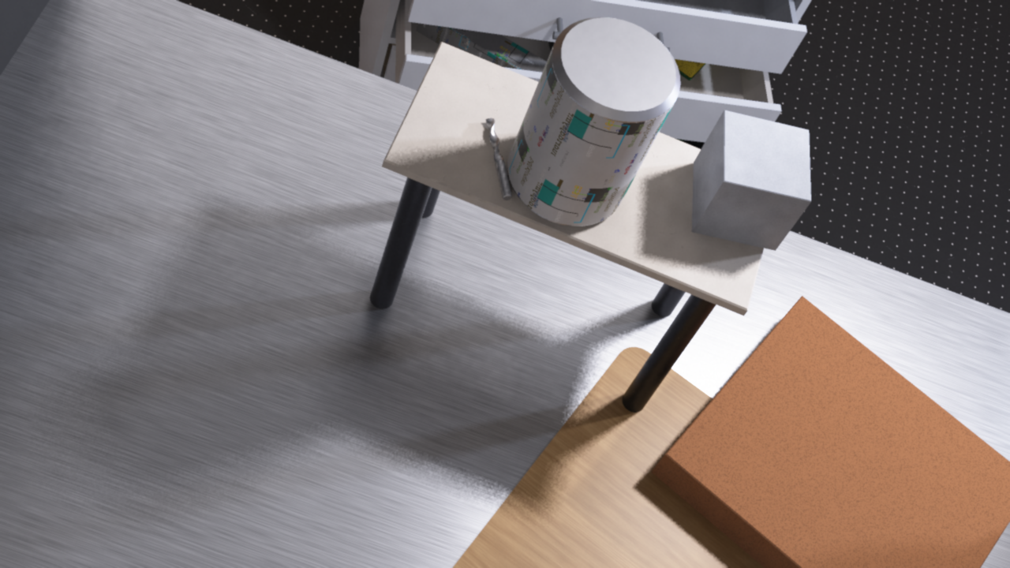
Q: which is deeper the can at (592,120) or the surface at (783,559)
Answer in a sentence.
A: It's the surface at (783,559).
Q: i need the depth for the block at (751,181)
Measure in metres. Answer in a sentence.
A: I'd estimate 0.843 m.
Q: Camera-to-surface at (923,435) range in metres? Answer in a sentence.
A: The camera is 1.006 m from the surface at (923,435).
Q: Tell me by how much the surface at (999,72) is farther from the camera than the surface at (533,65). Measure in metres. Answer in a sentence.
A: I'd say 0.638 m.
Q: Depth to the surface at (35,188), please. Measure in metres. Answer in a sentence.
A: I'd estimate 0.974 m.
